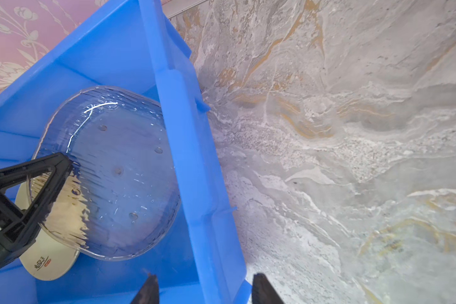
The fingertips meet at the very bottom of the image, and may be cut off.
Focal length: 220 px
Operator: Distance of the cream plate near (47, 262) from the gripper fingertips?
Options: 314 mm | 588 mm | 89 mm | 168 mm
Robot: 314 mm
